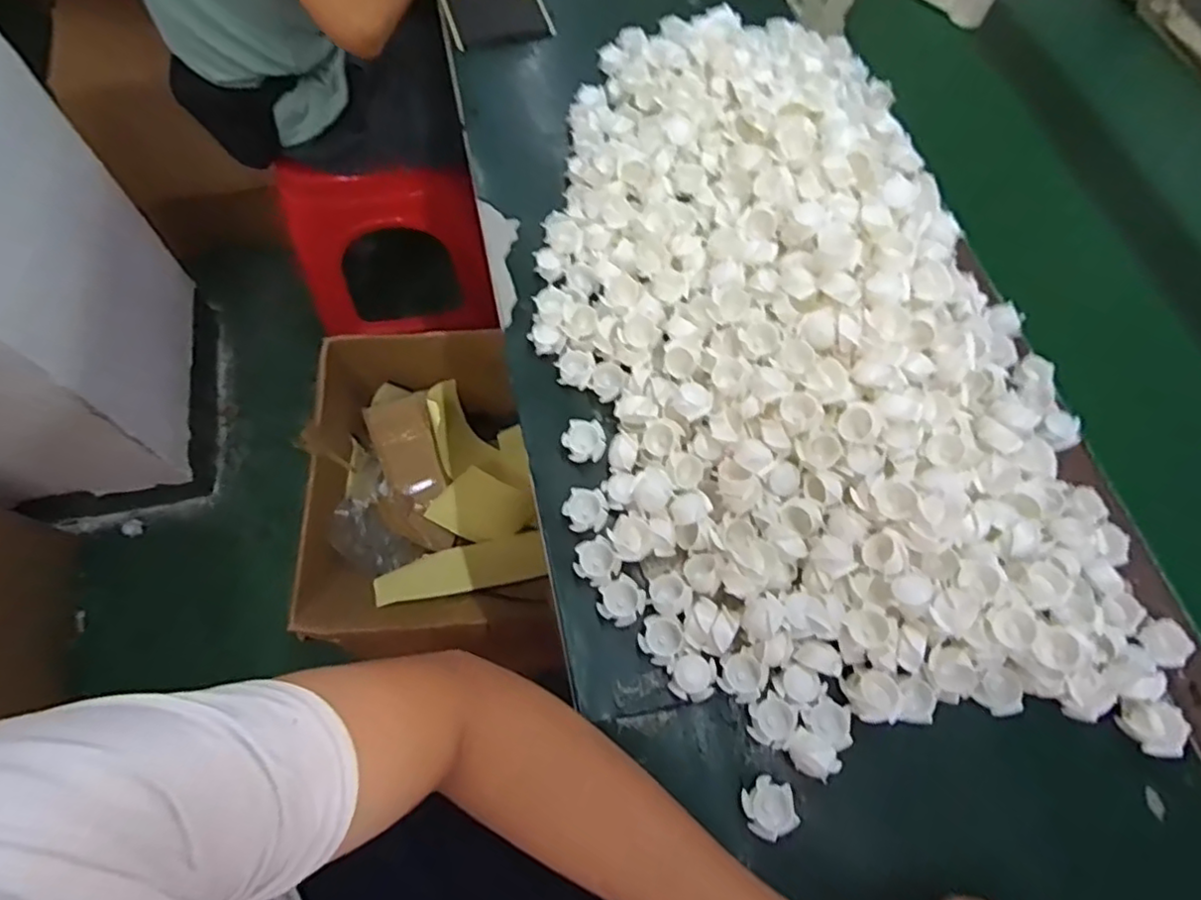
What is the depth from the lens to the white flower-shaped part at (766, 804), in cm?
39.2
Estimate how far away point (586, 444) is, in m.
0.485
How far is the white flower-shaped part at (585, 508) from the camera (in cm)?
47.1
